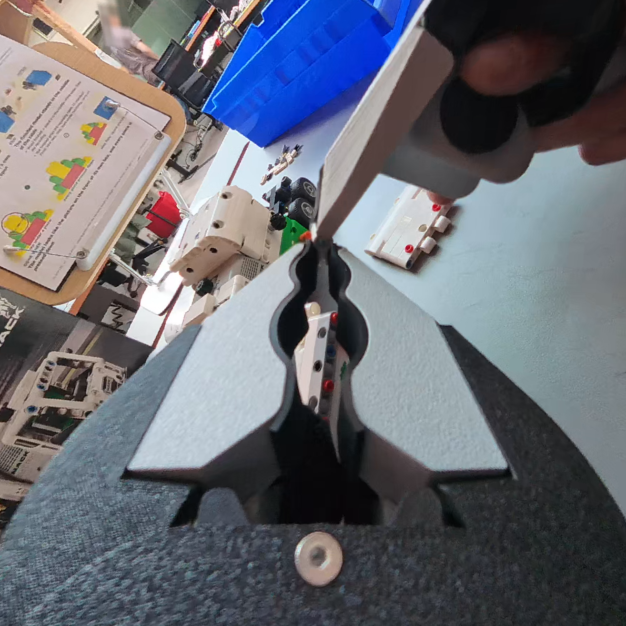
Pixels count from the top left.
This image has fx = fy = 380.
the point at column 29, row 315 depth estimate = 41.7 centimetres.
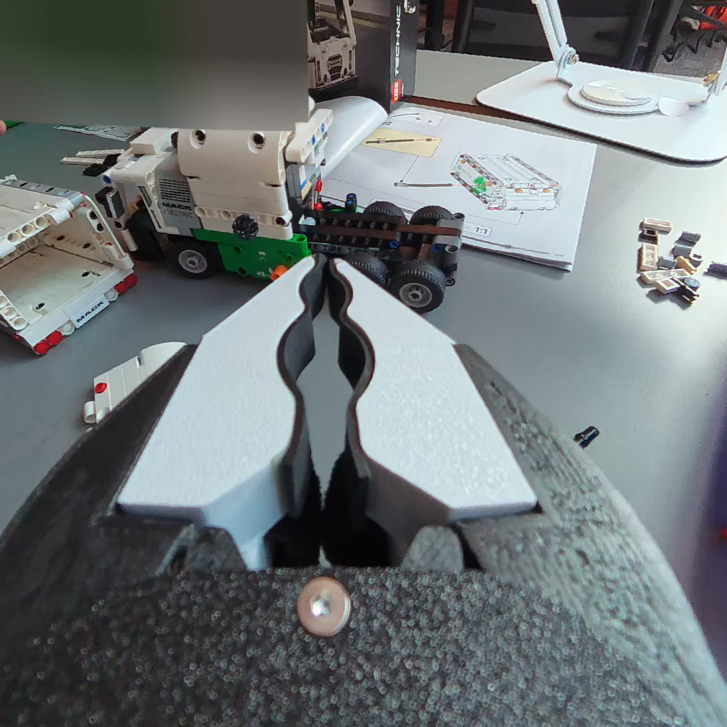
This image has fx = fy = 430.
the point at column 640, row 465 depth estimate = 19.4 centimetres.
